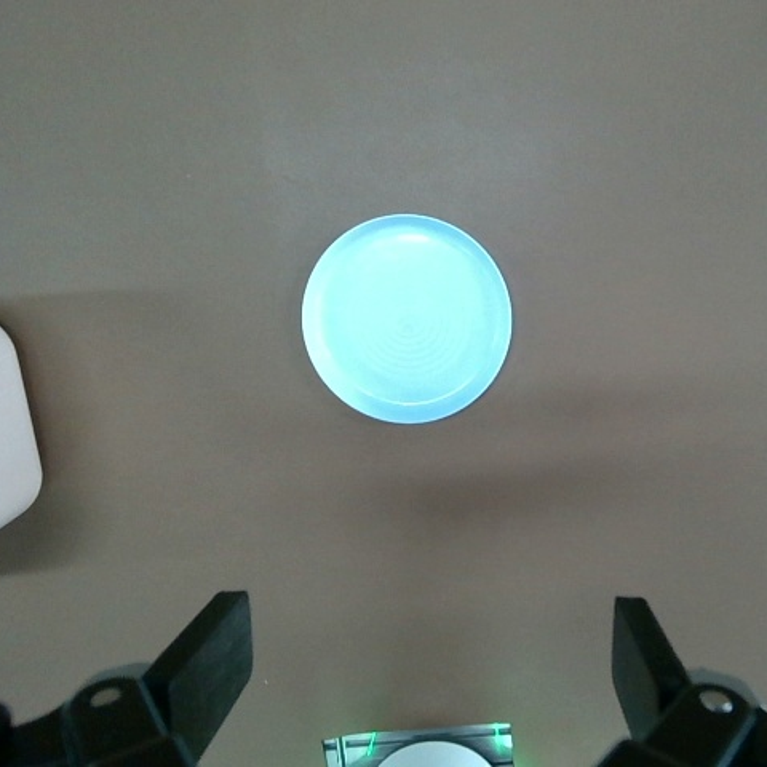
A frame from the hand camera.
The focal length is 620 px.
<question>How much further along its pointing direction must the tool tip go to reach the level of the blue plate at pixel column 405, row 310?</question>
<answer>roughly 40.6 cm</answer>
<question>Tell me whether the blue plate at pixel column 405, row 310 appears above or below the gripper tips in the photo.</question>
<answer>above</answer>
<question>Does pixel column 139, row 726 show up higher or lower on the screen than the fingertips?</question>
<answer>lower</answer>
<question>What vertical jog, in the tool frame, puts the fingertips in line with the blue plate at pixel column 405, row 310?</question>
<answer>8.1 cm up</answer>
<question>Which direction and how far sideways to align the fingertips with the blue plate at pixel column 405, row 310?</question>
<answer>5.2 cm to the left</answer>
